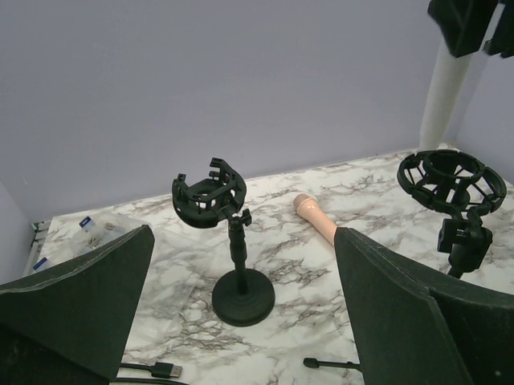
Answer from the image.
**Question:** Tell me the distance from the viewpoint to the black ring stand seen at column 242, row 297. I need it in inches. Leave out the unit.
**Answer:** 20.9

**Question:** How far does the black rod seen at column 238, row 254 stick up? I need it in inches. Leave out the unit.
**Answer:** 7.3

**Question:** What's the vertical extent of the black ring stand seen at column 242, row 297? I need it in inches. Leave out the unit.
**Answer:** 8.8

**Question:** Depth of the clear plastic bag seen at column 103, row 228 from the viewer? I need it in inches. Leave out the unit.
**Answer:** 26.4

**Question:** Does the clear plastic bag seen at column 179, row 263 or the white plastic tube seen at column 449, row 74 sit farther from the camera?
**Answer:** clear plastic bag

